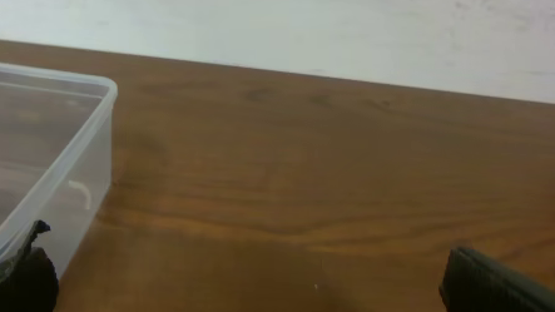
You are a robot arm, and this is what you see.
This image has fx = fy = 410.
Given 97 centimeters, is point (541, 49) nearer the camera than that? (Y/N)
Y
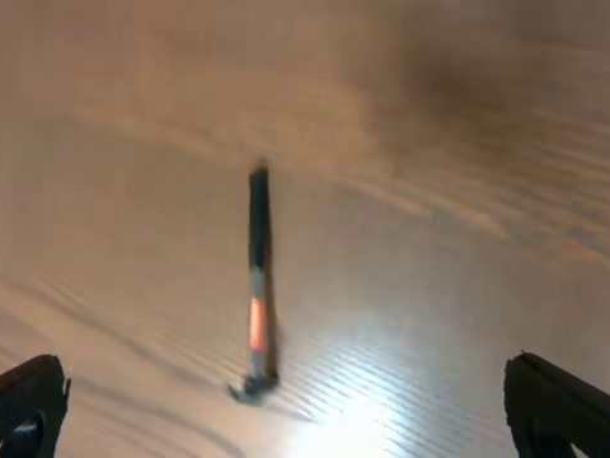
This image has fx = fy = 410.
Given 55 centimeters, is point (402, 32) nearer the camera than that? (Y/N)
Y
